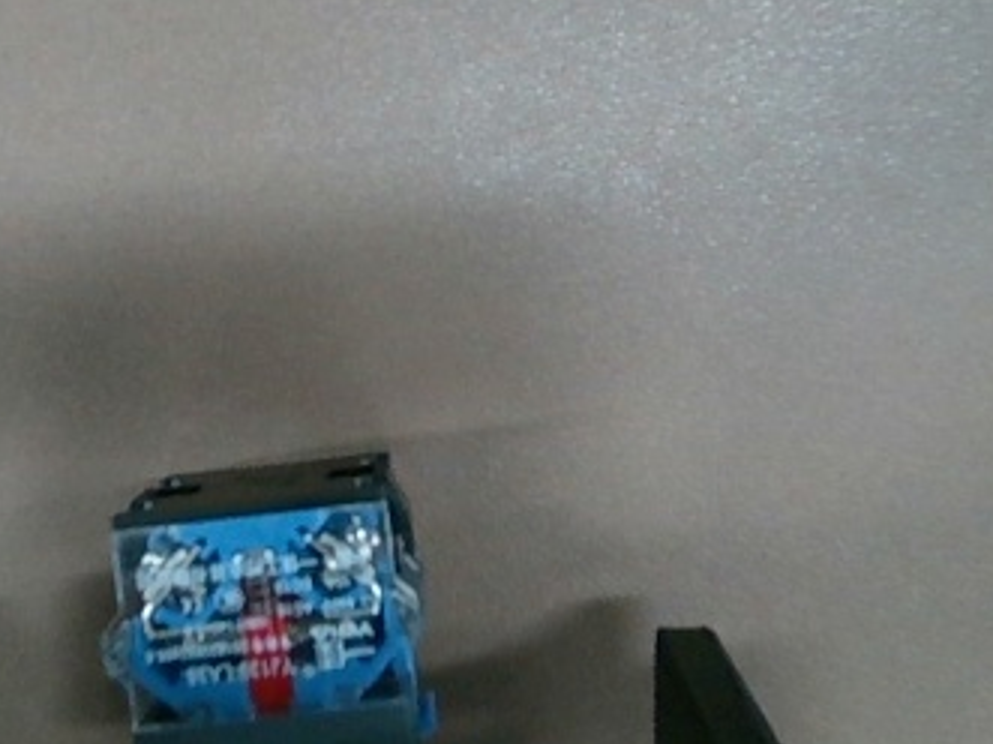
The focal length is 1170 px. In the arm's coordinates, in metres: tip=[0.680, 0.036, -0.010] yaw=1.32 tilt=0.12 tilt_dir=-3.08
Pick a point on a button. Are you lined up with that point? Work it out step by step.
Button: pixel (268, 658)
Spot straight below the gripper: (314, 652)
Error right in the picture ≈ -0.002 m
Error up in the picture ≈ 0.010 m
Picture right, in the arm's axes = (cos(yaw), sin(yaw)) = (cos(1.32), sin(1.32)) = (0.248, 0.969)
Picture up, in the arm's axes = (-sin(yaw), cos(yaw)) = (-0.969, 0.248)
Move = error right × picture right + error up × picture up = -0.002 × (0.248, 0.969) + 0.010 × (-0.969, 0.248) = (-0.010, 0.001) m
Goal = tip + move = (0.680, 0.036) + (-0.010, 0.001) = (0.670, 0.037) m
Distance to move = √((-0.010)² + 0.001²) = 0.010 m
Lined up (within 0.02 m)? 0.010 < 0.02, so yes
